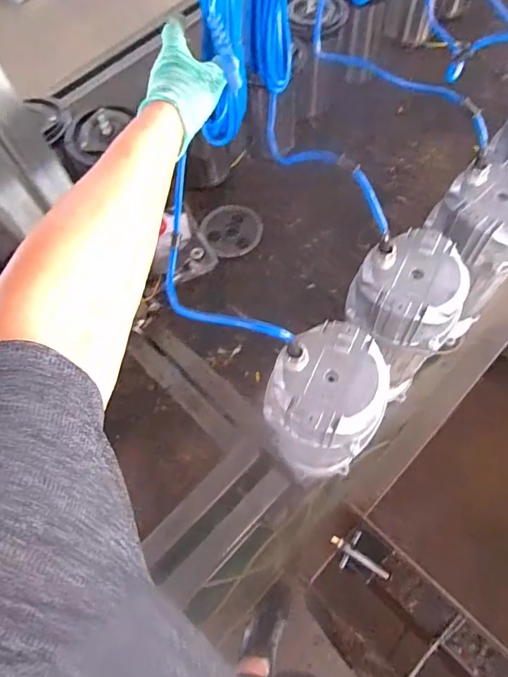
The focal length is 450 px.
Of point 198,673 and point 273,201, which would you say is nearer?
point 198,673

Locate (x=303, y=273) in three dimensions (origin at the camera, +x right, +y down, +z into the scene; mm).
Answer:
(96, -126, 866)

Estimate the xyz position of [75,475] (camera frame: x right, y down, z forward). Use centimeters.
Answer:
(-9.8, 7.5, 24.5)

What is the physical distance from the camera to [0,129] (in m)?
0.457

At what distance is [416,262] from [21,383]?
426 mm

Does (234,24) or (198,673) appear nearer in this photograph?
(198,673)

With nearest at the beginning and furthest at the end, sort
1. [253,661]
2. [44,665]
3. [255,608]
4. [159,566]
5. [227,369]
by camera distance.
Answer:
[44,665]
[159,566]
[227,369]
[253,661]
[255,608]

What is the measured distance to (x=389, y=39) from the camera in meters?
1.006

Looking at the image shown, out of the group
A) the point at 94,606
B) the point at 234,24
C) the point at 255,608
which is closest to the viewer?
the point at 94,606

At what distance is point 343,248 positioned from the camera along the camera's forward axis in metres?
0.878

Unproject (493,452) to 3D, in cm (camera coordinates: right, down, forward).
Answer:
(50.7, 24.1, 94.3)

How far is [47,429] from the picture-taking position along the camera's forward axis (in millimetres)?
238

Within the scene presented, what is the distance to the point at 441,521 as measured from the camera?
982 mm

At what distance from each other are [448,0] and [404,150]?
1.697ft

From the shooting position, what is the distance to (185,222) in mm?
875

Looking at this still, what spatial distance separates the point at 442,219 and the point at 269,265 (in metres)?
0.363

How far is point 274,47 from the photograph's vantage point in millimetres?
584

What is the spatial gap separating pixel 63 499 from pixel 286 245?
0.734 m

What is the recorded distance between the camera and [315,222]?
35.86 inches

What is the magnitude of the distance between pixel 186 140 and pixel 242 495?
1.684 feet

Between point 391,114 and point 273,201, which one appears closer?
point 273,201

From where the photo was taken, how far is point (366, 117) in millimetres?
1050

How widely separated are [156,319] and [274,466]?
35.1cm
